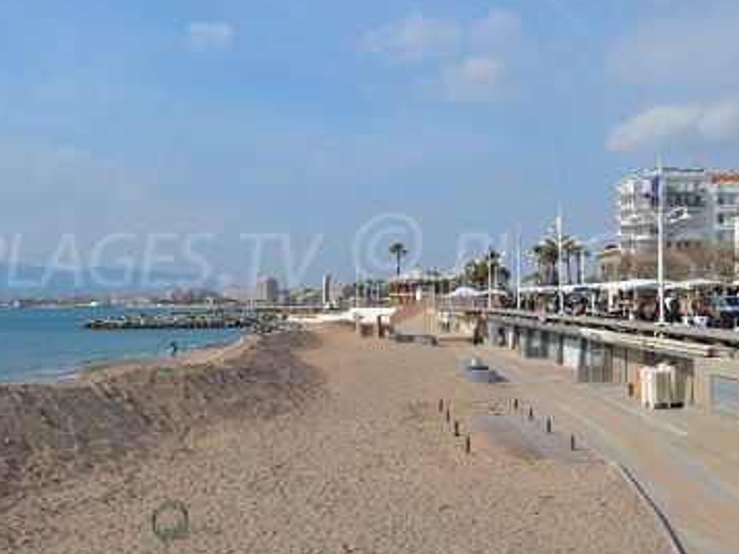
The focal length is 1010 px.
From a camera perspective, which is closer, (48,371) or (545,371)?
(545,371)

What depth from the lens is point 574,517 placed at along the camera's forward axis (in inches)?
522

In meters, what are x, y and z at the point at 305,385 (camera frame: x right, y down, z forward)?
(-2.28, 3.91, 36.53)

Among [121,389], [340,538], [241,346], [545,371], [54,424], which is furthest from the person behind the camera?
[241,346]

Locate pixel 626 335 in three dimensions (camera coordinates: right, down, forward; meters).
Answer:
(7.17, 1.65, 27.83)

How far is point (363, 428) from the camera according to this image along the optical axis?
24.0 m

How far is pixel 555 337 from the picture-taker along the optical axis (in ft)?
141

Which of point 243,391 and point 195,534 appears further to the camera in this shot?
point 243,391

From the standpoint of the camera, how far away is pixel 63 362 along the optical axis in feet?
208

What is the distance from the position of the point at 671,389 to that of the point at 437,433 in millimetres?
5788

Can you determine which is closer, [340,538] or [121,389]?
[340,538]

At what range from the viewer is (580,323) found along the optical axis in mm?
35780

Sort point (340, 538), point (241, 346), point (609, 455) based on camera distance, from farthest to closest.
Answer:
point (241, 346)
point (609, 455)
point (340, 538)

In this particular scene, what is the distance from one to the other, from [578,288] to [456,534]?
2423 inches

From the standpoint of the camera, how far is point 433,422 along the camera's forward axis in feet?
79.9

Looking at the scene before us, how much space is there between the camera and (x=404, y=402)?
29551 mm

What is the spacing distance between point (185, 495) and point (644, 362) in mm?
15865

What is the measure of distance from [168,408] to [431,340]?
35121mm

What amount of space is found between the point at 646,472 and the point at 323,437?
8.88m

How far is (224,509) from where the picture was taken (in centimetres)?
1505

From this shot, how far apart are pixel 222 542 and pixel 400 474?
202 inches

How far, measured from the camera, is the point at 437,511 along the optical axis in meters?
14.3

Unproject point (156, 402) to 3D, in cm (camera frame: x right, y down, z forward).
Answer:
(-557, 330, 2703)
